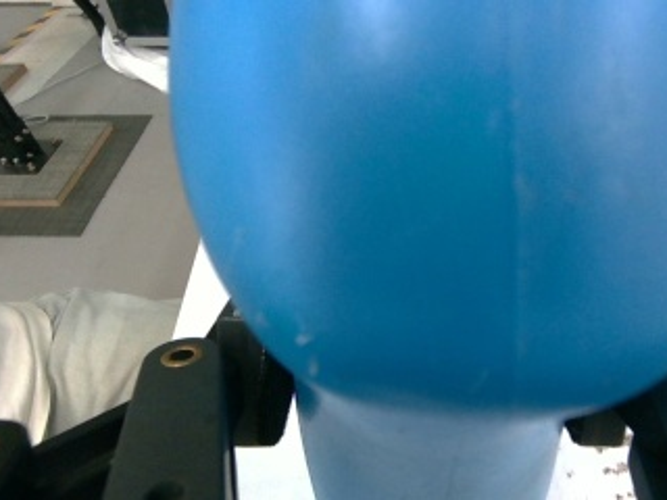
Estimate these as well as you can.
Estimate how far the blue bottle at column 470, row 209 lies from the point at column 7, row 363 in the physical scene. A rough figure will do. ~0.44 meters
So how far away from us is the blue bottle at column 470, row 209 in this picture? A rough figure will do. ~0.04 meters
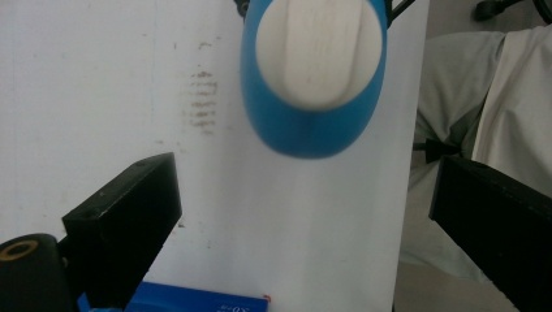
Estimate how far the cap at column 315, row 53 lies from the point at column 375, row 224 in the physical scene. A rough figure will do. ~0.29 meters
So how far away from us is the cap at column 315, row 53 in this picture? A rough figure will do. ~0.07 meters
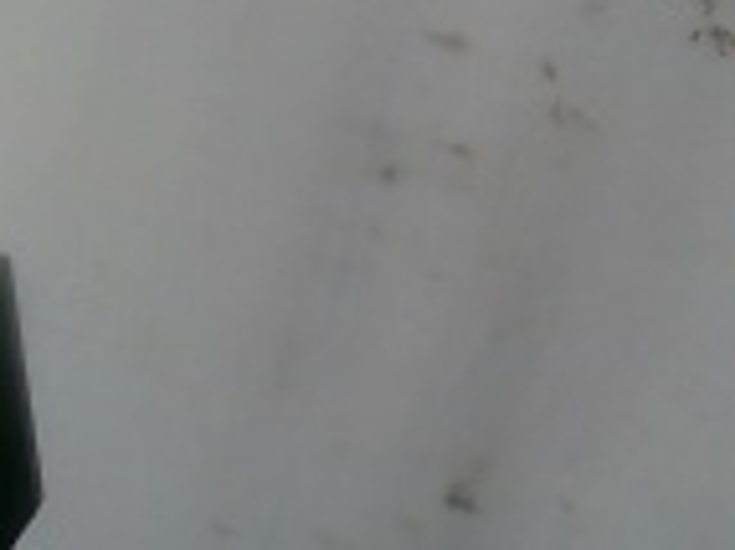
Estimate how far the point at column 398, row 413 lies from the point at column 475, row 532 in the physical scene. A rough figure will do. ~0.03 meters
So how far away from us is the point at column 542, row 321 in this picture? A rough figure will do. ~0.25 meters
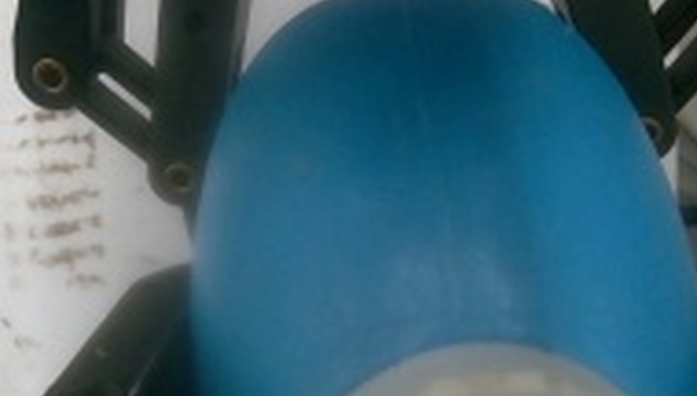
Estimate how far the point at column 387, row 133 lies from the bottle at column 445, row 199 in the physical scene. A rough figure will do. ~0.01 meters
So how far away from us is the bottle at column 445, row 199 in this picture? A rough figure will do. ~0.08 meters
